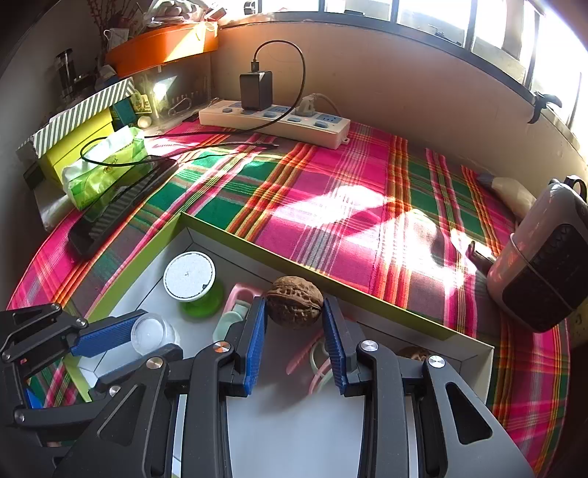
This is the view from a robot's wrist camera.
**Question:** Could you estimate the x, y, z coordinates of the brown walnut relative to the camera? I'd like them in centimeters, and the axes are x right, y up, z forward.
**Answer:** [0.1, -2.7, 10.8]

